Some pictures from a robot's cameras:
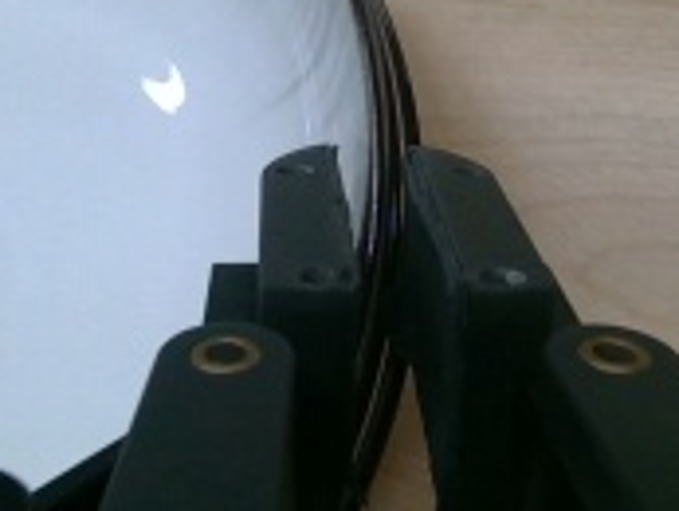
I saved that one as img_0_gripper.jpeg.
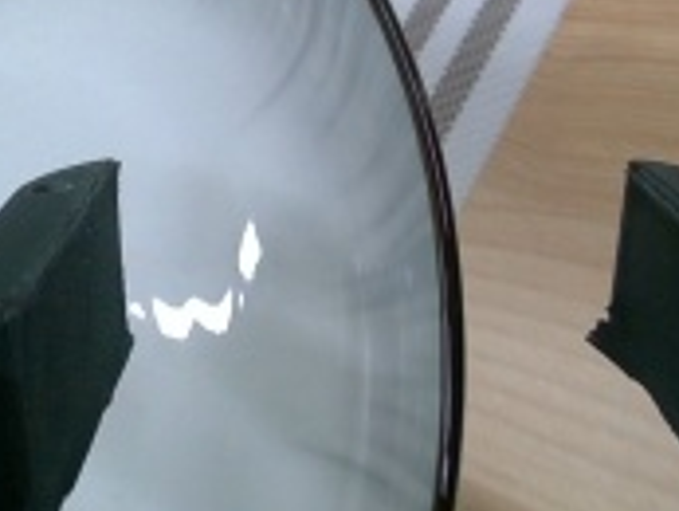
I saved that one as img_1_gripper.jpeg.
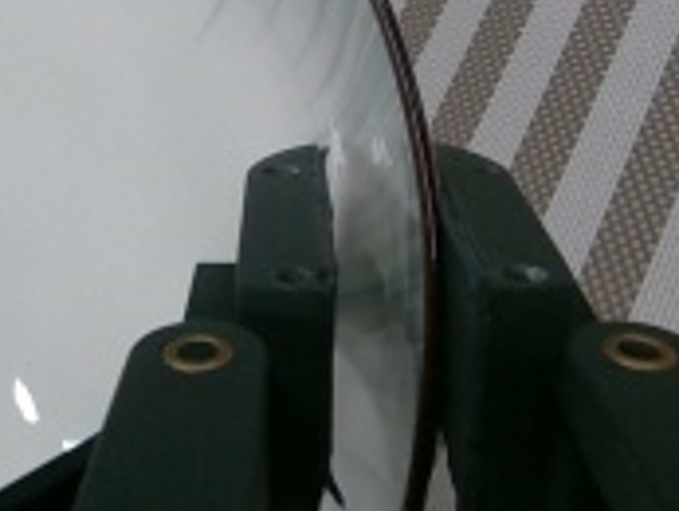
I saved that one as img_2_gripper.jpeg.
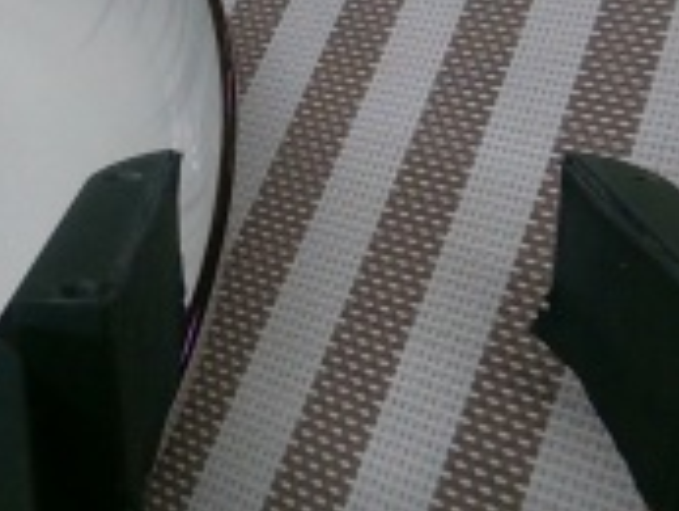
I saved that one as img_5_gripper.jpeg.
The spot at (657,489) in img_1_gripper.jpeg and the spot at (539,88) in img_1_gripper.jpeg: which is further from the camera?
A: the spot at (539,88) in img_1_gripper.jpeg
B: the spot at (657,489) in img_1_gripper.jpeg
A: the spot at (539,88) in img_1_gripper.jpeg
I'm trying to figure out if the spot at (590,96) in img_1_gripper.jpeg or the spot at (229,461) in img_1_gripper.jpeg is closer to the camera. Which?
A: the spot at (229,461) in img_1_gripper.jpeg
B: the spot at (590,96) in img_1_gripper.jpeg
A: the spot at (229,461) in img_1_gripper.jpeg
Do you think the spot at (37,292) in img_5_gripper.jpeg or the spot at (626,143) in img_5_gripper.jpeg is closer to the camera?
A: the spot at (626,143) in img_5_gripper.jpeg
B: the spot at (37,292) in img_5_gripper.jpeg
B: the spot at (37,292) in img_5_gripper.jpeg
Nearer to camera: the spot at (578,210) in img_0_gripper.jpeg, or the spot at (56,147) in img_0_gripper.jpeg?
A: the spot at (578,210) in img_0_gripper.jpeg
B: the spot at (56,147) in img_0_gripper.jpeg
A: the spot at (578,210) in img_0_gripper.jpeg
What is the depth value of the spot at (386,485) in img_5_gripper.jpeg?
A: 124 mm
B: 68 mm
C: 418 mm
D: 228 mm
A: 124 mm
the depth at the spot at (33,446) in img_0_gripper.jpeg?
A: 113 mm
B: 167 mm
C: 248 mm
B: 167 mm
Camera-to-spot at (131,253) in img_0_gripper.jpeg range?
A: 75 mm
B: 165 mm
B: 165 mm
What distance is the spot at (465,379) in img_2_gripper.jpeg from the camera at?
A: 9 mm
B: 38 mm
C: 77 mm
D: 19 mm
C: 77 mm
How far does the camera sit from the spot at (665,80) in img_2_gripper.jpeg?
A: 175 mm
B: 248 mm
A: 175 mm
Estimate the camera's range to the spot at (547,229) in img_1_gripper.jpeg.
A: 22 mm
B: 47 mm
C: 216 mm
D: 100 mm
C: 216 mm
